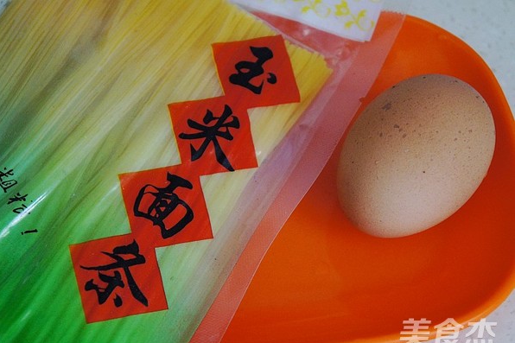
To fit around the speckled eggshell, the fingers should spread 4.3 cm.
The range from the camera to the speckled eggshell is 27.1 cm.
